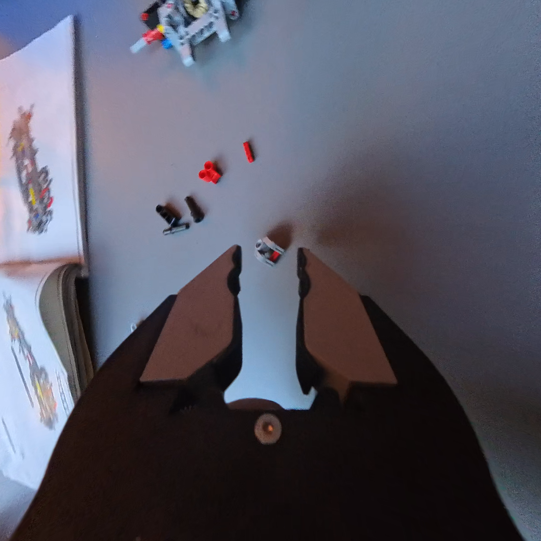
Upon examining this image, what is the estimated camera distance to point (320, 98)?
0.514 ft

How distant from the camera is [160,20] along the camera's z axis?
0.174 m

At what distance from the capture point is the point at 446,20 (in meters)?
0.132

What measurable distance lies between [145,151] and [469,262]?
0.265 meters

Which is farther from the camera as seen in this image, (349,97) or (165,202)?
(165,202)

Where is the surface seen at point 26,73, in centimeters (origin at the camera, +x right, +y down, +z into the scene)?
(-28.5, -23.0, 26.5)

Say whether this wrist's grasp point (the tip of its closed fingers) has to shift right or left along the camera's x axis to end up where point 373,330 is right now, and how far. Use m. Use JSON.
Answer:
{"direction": "right", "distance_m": 0.036}

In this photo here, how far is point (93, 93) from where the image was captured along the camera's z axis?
0.233m

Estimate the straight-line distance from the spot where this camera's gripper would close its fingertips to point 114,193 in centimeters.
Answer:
18.1

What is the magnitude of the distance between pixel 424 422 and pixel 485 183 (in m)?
0.139

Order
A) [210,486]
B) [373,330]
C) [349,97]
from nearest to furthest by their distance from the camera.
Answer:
1. [210,486]
2. [373,330]
3. [349,97]

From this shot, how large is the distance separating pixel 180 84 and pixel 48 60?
190mm

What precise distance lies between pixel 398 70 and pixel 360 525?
0.674 feet

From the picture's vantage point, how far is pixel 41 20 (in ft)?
0.850

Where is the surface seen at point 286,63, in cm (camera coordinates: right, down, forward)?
(1.2, -15.0, 16.4)

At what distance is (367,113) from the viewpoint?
0.147 metres

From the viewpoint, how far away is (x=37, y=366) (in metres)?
0.243

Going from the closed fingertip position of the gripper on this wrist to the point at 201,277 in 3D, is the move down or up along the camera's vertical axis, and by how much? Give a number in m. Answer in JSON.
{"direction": "down", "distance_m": 0.018}

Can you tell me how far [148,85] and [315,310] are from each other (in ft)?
0.838

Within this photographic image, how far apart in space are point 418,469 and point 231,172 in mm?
190

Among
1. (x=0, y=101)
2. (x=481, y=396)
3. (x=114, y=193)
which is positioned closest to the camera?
(x=481, y=396)

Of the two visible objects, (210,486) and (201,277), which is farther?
(201,277)

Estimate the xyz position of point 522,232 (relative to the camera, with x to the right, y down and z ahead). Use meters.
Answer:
(0.135, -0.021, 0.122)

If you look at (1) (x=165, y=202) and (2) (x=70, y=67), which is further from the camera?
(2) (x=70, y=67)

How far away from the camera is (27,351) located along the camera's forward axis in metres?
0.249

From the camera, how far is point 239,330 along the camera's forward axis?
3.26 inches

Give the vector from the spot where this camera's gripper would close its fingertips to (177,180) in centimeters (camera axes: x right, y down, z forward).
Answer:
(-8.2, -6.4, 4.7)
